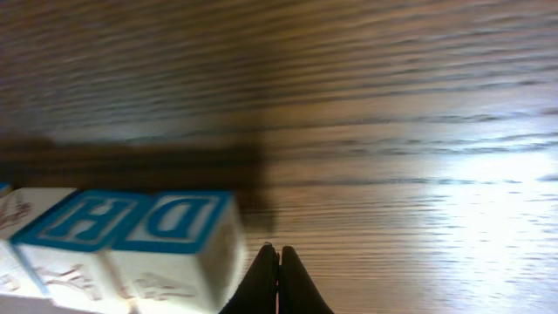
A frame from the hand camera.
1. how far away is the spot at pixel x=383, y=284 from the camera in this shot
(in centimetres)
10.7
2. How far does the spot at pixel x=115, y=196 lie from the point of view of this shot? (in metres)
0.105
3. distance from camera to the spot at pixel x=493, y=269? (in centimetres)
9.5
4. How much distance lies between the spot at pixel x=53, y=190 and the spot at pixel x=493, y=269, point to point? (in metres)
0.166
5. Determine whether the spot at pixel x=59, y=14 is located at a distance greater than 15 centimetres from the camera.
no
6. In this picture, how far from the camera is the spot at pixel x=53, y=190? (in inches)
4.4
